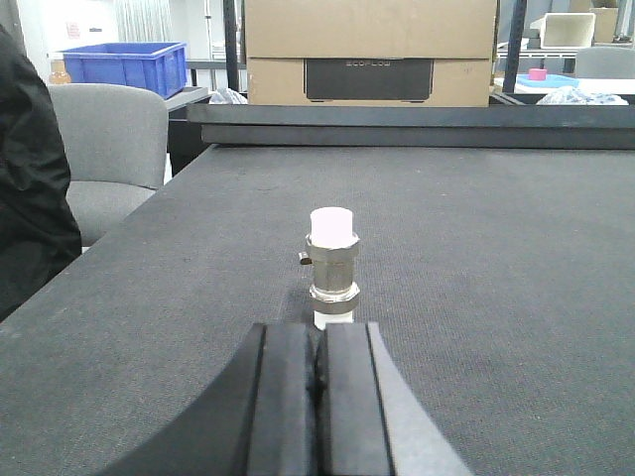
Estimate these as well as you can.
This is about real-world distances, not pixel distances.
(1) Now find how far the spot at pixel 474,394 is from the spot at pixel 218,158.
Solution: 67.6 cm
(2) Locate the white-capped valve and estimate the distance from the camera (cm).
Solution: 333,269, 35.8 cm
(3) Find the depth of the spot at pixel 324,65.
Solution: 105.0 cm
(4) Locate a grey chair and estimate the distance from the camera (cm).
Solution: 104,139, 125.2 cm
